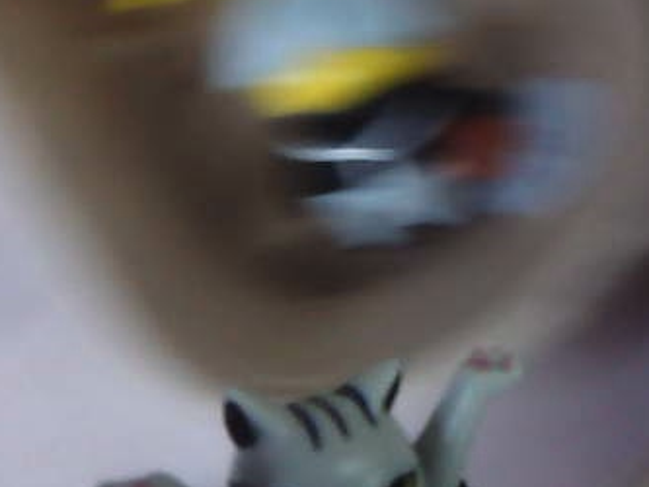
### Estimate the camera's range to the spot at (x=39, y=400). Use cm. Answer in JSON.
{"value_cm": 21.5}

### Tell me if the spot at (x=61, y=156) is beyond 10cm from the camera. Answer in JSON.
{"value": true}

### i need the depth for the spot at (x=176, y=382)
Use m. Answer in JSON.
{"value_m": 0.212}

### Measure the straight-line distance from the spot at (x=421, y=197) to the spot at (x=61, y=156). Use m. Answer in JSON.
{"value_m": 0.083}

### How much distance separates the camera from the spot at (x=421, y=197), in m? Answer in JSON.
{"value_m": 0.183}

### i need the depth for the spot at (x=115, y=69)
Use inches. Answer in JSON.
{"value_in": 8.0}

